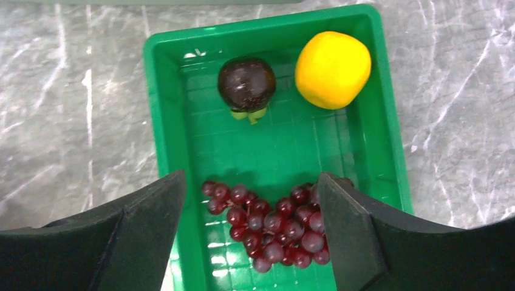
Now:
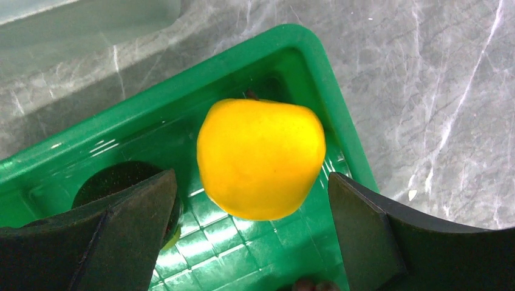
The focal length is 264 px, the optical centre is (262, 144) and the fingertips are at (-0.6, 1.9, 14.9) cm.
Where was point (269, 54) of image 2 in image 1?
[354, 15]
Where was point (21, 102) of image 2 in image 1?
[200, 21]
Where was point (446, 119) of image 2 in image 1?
[444, 104]
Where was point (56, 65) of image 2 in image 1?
[225, 7]
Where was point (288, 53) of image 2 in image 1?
[363, 19]
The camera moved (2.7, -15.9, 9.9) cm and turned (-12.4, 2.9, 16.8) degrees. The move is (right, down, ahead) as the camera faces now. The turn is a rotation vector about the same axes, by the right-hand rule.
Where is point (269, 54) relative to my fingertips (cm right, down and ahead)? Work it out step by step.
Match in image 1: (354, 15)
Lens distortion: small
With the camera's turn undone = (354, 15) rotated by (12.4, -2.9, -16.8) degrees = (297, -86)
Shift in y = -86 - 54 = -140 px
Pixels from centre = -86 - 144 = -230 px
Depth = (focal length · move down - pixels from centre · move ahead) / shift = (264 · (-15.9) - (-230) · 9.9) / (-140) = (-4197.6 - (-2277)) / (-140) = -1920.6 / (-140) = 13.7 cm
Right of the camera = (x - centre x) · depth / focal length = (269 - 262) · 13.7 / 264 = 0.4 cm
Down from the camera = (y - centre y) · depth / focal length = (54 - 144) · 13.7 / 264 = -4.7 cm
Offset = (right, down, depth) - fingertips = (0.4, -4.7, 13.7) - (-0.6, 1.9, 14.9) = (1.0, -6.6, -1.2) cm
Would closing now pinch that exact spot? no
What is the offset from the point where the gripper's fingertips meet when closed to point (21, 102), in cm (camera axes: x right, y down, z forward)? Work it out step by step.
Match in image 1: (200, 21)
Lens distortion: small
With the camera's turn undone = (200, 21) rotated by (12.4, -2.9, -16.8) degrees = (129, -29)
Shift in y = -29 - 102 = -131 px
Pixels from centre = -29 - 144 = -173 px
Depth = (focal length · move down - pixels from centre · move ahead) / shift = (264 · (-15.9) - (-173) · 9.9) / (-131) = (-4197.6 - (-1712.7)) / (-131) = -2484.9 / (-131) = 19.0 cm
Right of the camera ≈ -17.5 cm
Down from the camera ≈ -3.0 cm
Offset = (right, down, depth) - fingertips = (-17.5, -3.0, 19.0) - (-0.6, 1.9, 14.9) = (-16.9, -4.9, 4.1) cm
Would closing now pinch that exact spot? no
